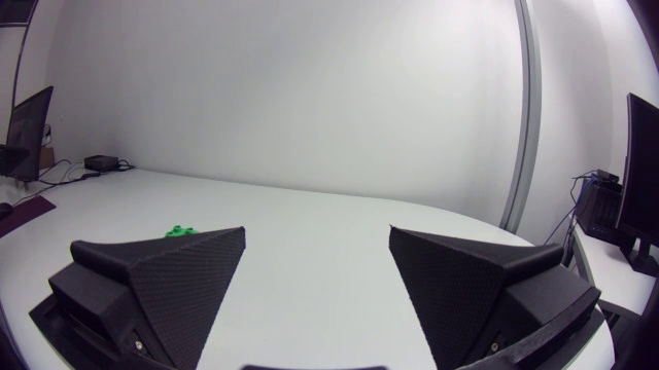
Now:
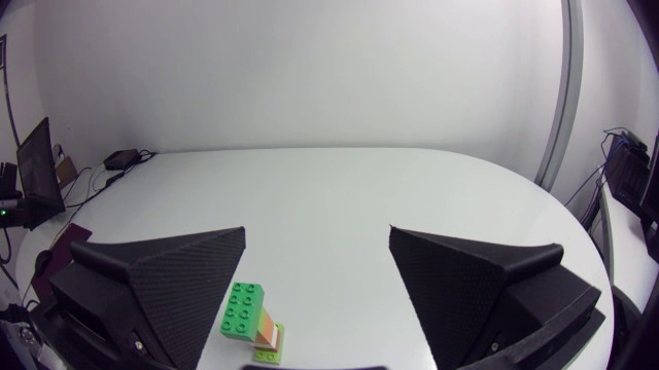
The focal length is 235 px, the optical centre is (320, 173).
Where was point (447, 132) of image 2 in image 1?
[412, 182]
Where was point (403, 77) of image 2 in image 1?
[372, 127]
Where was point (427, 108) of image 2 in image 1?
[394, 158]
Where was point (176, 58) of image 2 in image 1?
[177, 80]
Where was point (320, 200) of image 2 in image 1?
[280, 222]
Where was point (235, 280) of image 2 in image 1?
hidden
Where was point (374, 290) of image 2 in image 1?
[321, 295]
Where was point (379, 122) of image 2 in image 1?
[347, 169]
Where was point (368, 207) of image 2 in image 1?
[325, 231]
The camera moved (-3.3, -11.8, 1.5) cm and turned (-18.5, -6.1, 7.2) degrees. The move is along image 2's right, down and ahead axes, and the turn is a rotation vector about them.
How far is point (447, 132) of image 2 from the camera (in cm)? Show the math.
In image 1: (412, 182)
Lens distortion: too large to triangulate
Depth by eye ≈ 69.0 cm
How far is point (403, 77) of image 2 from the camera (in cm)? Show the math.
In image 1: (372, 127)
Lens distortion: too large to triangulate
Depth by eye ≈ 62.1 cm
